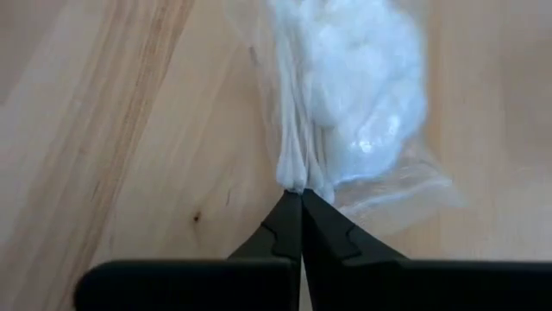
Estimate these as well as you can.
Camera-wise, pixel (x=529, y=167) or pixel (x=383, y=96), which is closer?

Pixel (x=383, y=96).

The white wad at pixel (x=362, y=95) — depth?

Around 13 centimeters.

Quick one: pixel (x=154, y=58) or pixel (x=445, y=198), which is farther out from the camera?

Pixel (x=445, y=198).

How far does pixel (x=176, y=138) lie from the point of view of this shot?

Around 11 centimeters.

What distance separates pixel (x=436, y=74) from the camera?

Around 16 centimeters.

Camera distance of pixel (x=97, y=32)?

Around 11 centimeters.

